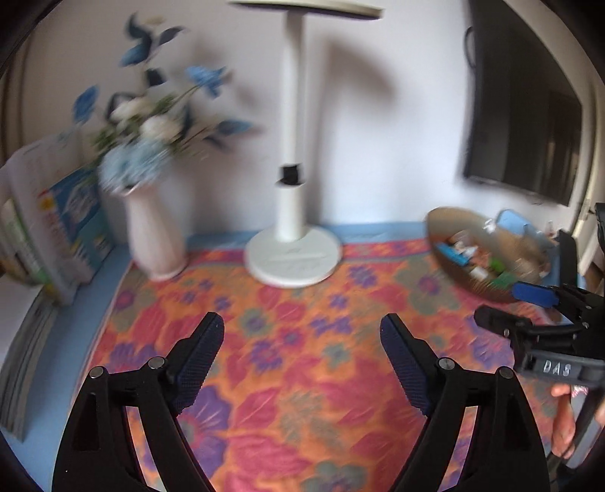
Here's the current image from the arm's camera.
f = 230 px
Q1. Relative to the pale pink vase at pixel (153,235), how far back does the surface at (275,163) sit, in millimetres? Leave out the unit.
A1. 119

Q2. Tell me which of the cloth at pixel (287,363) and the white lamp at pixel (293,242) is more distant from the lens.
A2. white lamp

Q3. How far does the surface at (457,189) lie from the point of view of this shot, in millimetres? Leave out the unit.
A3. 496

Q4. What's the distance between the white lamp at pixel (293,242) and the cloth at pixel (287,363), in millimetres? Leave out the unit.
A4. 215

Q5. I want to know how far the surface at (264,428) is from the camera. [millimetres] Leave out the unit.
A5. 174

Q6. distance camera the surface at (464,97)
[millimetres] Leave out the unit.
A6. 349

